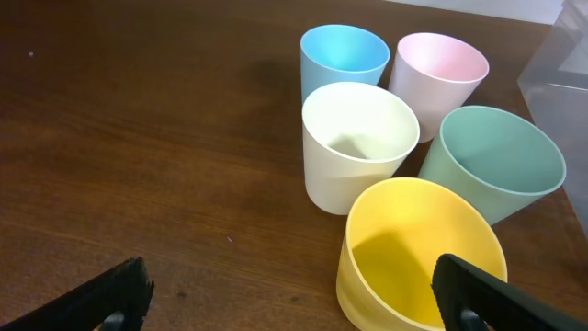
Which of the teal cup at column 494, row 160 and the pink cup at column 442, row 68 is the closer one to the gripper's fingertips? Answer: teal cup
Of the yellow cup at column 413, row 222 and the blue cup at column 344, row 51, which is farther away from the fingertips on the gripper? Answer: blue cup
